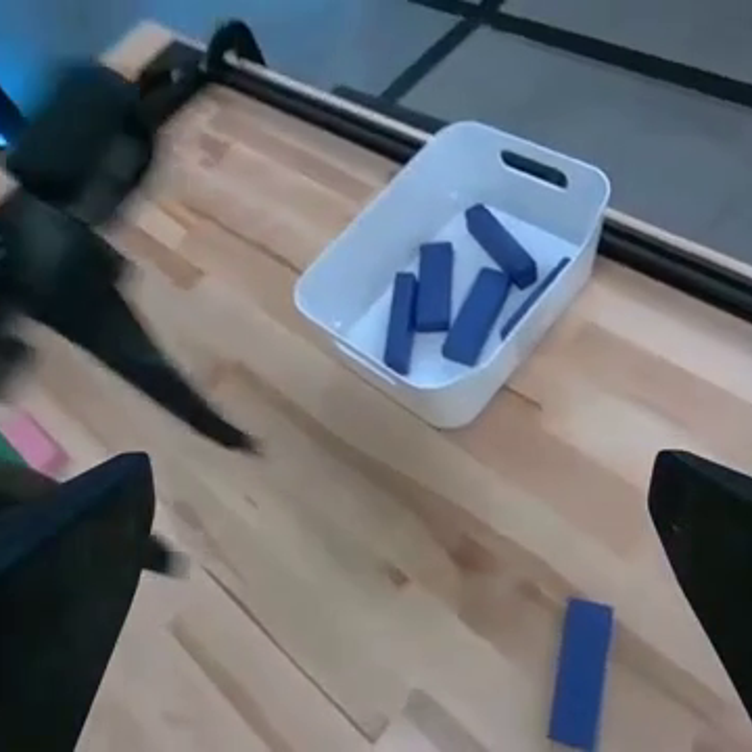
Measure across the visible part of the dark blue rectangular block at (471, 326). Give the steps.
True size ≈ 7.5 cm
Edge pixels: (455, 359), (499, 271)
Apparent size = √((499 - 455)² + (359 - 271)²) = 98 px
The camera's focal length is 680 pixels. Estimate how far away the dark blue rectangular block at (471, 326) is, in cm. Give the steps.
Distance from the camera = focal length · true size / apparent size = 680 · 7.5 / 98 = 52.0 cm
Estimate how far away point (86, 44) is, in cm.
254.2
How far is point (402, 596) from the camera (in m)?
0.426
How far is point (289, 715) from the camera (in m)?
0.410
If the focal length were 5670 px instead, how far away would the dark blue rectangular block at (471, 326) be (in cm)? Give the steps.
Distance from the camera = focal length · true size / apparent size = 5670 · 7.5 / 98 = 433.9 cm
